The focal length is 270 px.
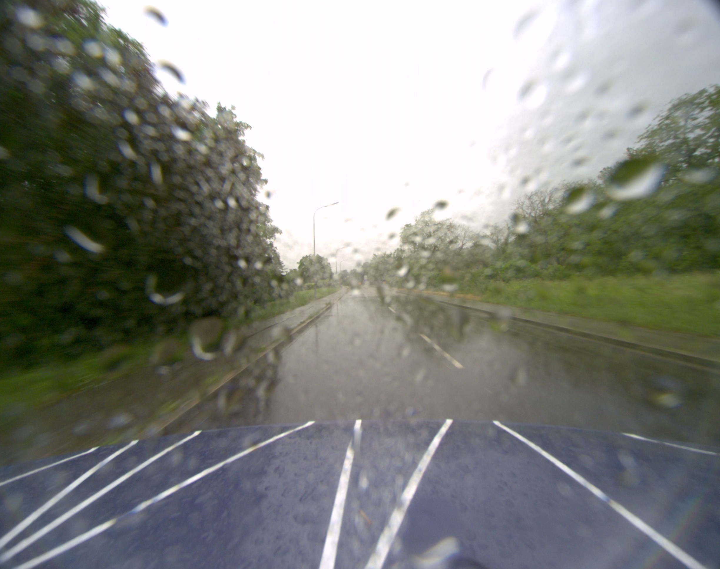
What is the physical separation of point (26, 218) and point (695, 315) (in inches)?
544

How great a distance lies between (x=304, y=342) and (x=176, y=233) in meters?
4.11

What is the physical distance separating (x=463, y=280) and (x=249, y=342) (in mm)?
23594

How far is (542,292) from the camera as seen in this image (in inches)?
524

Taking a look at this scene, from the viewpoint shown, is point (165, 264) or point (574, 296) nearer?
point (165, 264)

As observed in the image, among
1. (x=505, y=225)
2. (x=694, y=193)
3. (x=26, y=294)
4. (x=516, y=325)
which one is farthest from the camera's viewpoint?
(x=505, y=225)

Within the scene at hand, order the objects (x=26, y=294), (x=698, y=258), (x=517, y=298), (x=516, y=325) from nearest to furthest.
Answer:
(x=26, y=294), (x=516, y=325), (x=517, y=298), (x=698, y=258)

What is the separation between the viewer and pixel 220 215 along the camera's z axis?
18.3ft

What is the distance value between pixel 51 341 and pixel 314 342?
17.3ft

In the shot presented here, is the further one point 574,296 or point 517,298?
point 517,298

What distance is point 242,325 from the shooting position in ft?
30.0

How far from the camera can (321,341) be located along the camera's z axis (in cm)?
768

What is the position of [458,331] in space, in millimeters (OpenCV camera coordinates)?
(3226, 1527, 8735)

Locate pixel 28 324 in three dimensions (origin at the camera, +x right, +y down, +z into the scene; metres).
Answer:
(-4.96, 0.59, 4.00)

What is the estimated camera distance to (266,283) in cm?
1725

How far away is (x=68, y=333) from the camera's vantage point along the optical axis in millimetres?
5420

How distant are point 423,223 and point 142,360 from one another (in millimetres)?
73365

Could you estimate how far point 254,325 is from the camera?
996 centimetres

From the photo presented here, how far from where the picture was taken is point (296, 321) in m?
11.0

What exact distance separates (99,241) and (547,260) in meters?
70.3

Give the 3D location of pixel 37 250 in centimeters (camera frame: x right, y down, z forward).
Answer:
(-447, -47, 371)

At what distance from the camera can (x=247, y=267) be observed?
31.0ft

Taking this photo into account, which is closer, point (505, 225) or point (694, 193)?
point (694, 193)
